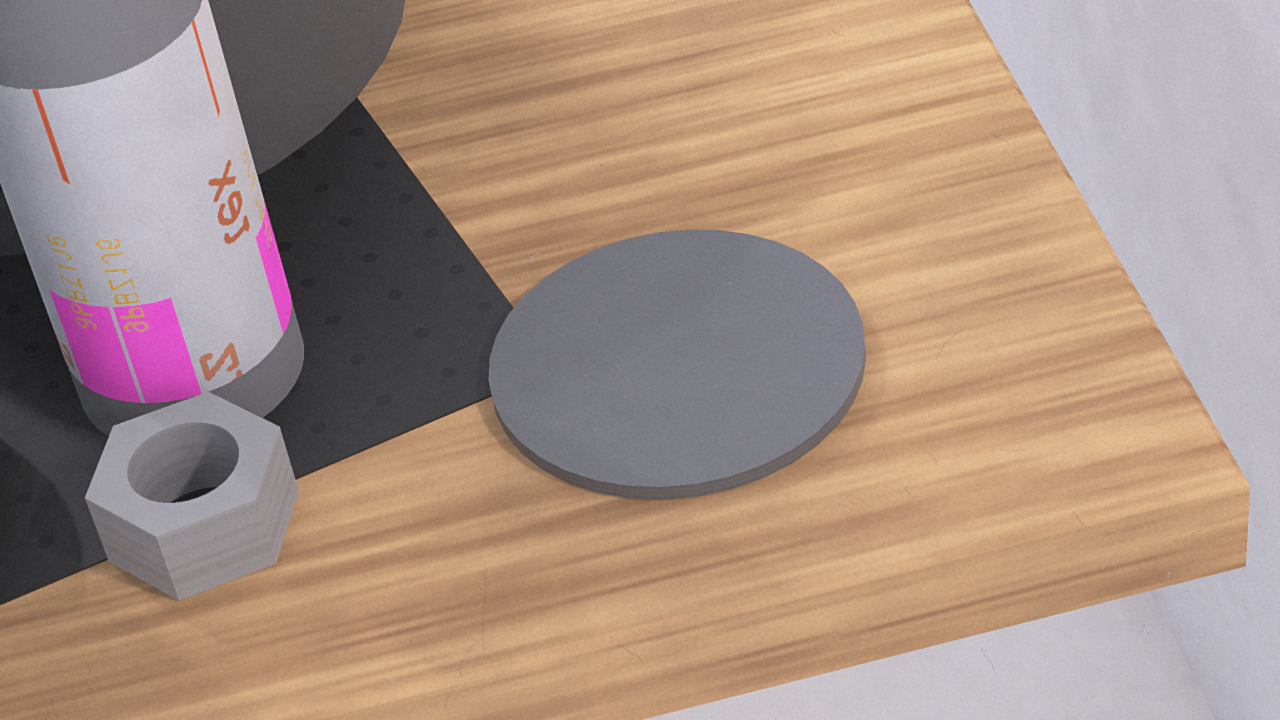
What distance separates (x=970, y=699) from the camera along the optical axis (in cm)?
154.9

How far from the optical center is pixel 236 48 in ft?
2.125

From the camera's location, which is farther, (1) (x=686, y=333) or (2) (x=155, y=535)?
(1) (x=686, y=333)

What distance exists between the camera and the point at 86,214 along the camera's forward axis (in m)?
0.553

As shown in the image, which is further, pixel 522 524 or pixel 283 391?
pixel 283 391

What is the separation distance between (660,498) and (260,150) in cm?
16.6

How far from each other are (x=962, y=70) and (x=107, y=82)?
0.780ft

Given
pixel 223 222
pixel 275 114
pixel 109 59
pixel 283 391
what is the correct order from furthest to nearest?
pixel 275 114
pixel 283 391
pixel 223 222
pixel 109 59

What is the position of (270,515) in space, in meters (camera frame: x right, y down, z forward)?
(-0.080, 0.034, 0.565)

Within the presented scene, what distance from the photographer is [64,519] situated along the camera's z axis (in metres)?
0.588

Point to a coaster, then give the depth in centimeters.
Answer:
[677,364], 59.5 centimeters

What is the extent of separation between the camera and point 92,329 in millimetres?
578

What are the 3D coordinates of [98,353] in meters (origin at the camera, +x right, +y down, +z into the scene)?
(-0.121, -0.001, 0.583)

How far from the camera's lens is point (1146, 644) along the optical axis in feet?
5.131

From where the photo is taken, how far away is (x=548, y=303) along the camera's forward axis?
616 millimetres

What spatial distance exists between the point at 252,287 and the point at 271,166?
96 mm

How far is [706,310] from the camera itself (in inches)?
23.92

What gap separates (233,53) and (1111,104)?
2.822ft
